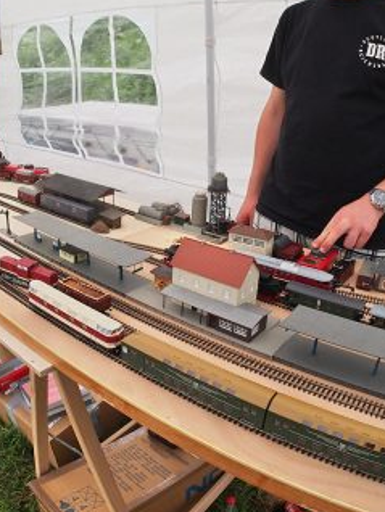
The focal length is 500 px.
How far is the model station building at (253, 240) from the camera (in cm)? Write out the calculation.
Edge pixels: (227, 237), (274, 243)
True size ≈ 25.4 cm
Size in pixels = sqrt((274 - 227)^2 + (243 - 237)^2) = 47 px
Distance from the camera = focal length * true size / size in pixels = 500 * 25.4 / 47 = 270.2 cm
